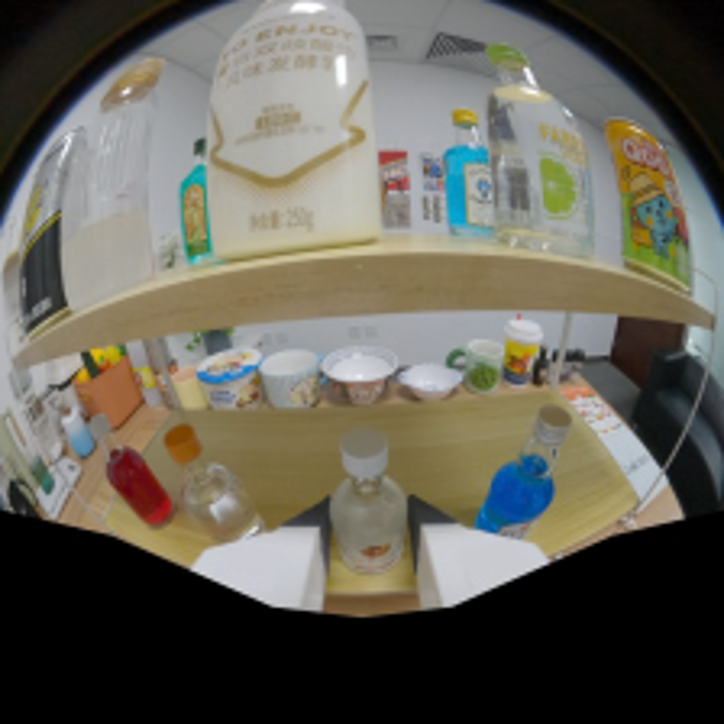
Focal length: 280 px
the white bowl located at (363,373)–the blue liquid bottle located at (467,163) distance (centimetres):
45.5
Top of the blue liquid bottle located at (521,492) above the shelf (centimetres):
9.9
